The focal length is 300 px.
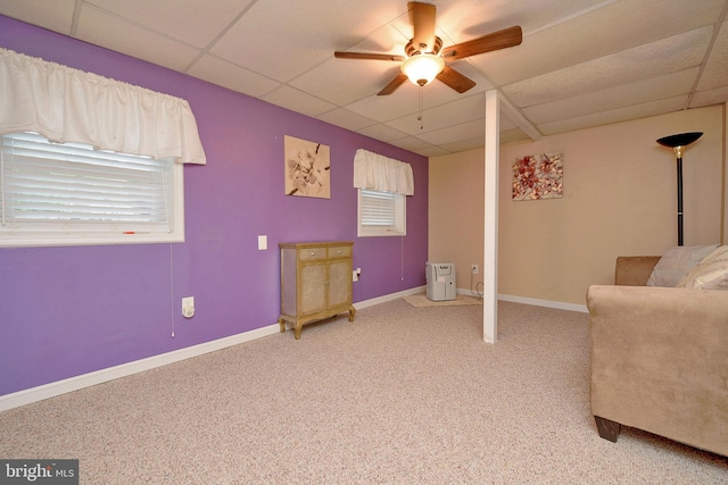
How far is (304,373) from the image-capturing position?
2.19 meters

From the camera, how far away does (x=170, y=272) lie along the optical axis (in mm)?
2391

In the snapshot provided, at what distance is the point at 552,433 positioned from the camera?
59.7 inches

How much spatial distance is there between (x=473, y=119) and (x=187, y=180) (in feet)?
9.93

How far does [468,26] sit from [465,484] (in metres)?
2.46

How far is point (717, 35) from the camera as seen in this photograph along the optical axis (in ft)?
6.40

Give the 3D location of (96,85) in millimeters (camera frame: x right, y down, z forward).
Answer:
(-1803, -1057, 2006)

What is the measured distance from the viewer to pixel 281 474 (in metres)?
1.27

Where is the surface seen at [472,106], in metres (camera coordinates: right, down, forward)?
(1.11, -1.40, 3.05)

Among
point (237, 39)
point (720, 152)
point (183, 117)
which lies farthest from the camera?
point (720, 152)

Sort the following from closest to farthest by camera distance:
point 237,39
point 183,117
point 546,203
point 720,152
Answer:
1. point 237,39
2. point 183,117
3. point 720,152
4. point 546,203

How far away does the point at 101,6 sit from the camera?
1.70m

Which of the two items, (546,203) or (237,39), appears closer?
(237,39)

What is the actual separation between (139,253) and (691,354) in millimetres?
3224

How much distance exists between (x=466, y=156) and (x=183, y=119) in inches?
154

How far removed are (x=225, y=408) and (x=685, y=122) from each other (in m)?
4.98

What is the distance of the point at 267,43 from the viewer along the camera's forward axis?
6.72 ft

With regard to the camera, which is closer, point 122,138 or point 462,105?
point 122,138

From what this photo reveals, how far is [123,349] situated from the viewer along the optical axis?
217 centimetres

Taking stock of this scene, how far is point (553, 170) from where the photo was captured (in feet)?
13.0

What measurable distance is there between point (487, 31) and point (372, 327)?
274 cm

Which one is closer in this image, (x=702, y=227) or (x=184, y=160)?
(x=184, y=160)

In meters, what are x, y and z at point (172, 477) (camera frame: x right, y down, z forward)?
(-0.81, 0.99, 1.26)
